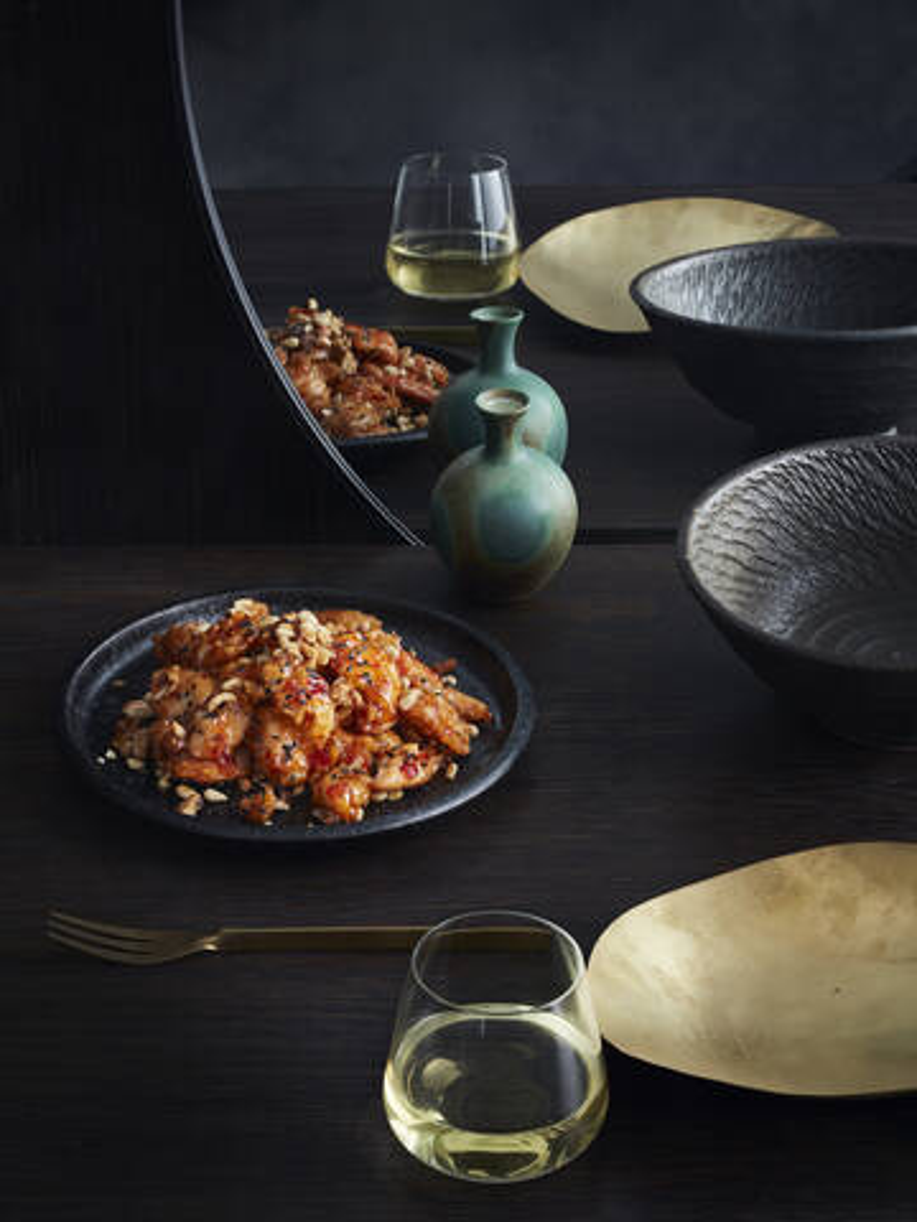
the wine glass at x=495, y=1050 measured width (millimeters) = 100
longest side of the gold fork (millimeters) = 205
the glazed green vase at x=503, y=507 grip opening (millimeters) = 73
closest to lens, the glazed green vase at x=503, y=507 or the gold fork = gold fork
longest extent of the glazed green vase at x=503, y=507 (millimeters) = 109
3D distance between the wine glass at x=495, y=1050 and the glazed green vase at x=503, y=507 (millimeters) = 423
